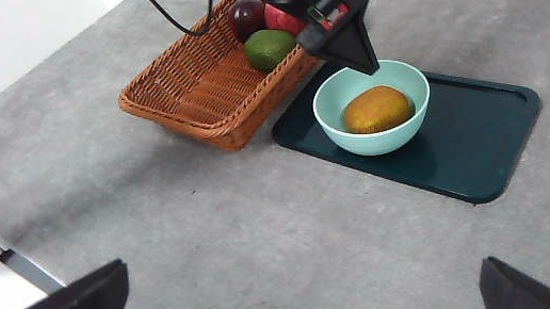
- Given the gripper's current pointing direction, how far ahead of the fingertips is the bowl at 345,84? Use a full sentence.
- The fingertips would draw even with the bowl at 345,84 after a forward move of 426mm.
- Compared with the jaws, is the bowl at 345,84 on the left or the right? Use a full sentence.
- To bring the tool in line with the bowl at 345,84, nudge it right.
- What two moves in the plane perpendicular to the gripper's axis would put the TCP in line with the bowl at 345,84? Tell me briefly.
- It's 47mm right and 45mm down.
